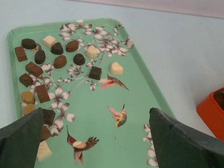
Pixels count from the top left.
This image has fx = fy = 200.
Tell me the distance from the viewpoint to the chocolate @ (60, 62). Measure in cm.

That's 46.2 cm.

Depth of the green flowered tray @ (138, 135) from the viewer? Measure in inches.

Maybe 15.9 in.

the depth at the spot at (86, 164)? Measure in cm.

The camera is 35.2 cm from the spot at (86, 164).

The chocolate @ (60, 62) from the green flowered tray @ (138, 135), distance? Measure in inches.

That's roughly 9.3 in.

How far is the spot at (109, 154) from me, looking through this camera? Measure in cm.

37.1 cm, roughly.

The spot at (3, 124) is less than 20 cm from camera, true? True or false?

False.

